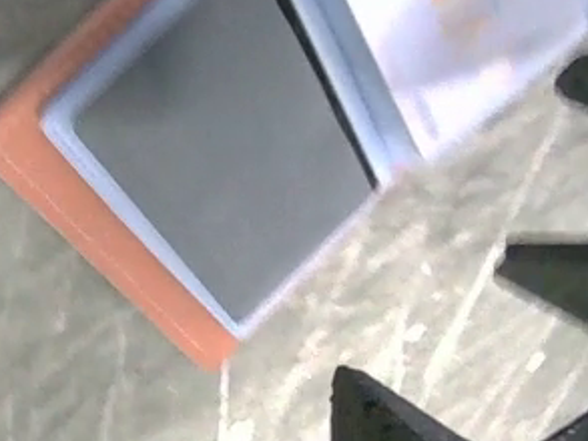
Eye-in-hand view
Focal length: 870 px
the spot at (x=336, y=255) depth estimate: 26.4 cm
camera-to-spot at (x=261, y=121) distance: 20.0 cm
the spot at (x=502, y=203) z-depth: 31.4 cm
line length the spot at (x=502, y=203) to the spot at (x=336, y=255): 7.8 cm
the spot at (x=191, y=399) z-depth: 25.1 cm
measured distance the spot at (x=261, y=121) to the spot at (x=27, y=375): 8.3 cm
